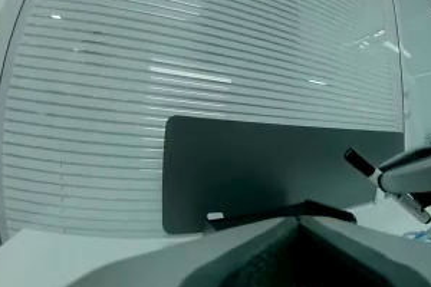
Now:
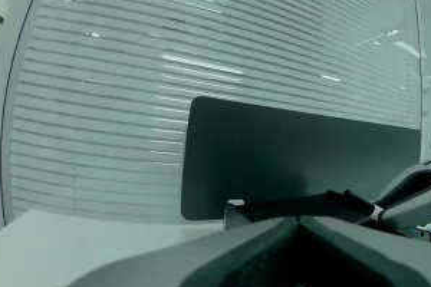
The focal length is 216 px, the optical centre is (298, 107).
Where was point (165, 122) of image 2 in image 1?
[154, 131]
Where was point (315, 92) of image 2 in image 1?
[302, 96]
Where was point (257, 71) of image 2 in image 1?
[240, 78]
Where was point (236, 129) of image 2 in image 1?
[220, 137]
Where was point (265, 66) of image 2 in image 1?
[247, 74]
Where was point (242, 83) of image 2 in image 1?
[229, 91]
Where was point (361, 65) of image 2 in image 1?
[343, 68]
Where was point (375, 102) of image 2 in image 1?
[359, 104]
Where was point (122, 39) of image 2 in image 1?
[108, 53]
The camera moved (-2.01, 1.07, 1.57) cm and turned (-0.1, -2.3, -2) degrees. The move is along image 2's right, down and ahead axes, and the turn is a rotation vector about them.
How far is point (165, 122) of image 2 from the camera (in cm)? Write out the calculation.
Same point in image 1: (154, 131)
Lens distortion: too large to triangulate
Estimated depth ≈ 37.5 cm
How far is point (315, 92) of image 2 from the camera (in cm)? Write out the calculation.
Same point in image 1: (302, 96)
Lens distortion: small
Corrected for the turn = (302, 96) rotated by (0.1, 2.3, 2) degrees = (311, 96)
Shift in x = 311 - 315 = -4 px, too small to triangulate
Estimated depth ≈ 57.1 cm
